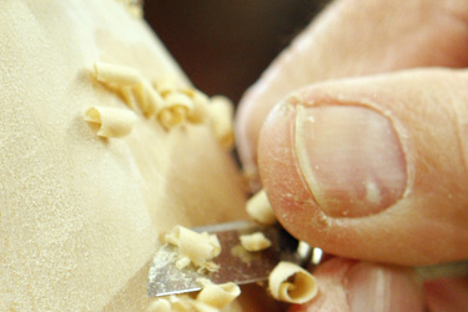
Query: What's the 3D distance the spot at pixel column 310, row 134 to the knife blade @ column 229, row 258? Give it in centimetres. Round it.
Result: 2 cm
Query: Range to the spot at pixel column 351, row 296?
a) 10 cm b) 53 cm c) 17 cm d) 30 cm
Result: c)
Query: Camera distance of the knife blade @ column 229, row 258?
a) 17 cm b) 27 cm
Result: a)
Query: how far away is the spot at pixel column 310, row 134 from the camera in this shot
a) 17 cm b) 34 cm
Result: a)
Query: Find the depth of the spot at pixel column 75, row 111.
a) 15 cm b) 5 cm c) 26 cm d) 9 cm
Result: a)
